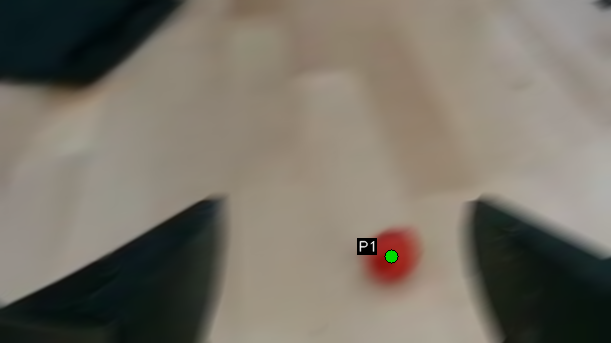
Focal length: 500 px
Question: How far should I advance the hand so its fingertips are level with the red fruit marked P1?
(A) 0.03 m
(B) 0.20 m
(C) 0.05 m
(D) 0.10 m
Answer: (D) 0.10 m

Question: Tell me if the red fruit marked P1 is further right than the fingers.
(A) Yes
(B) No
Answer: (A) Yes

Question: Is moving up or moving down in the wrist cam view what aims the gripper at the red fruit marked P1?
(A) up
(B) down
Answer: (B) down

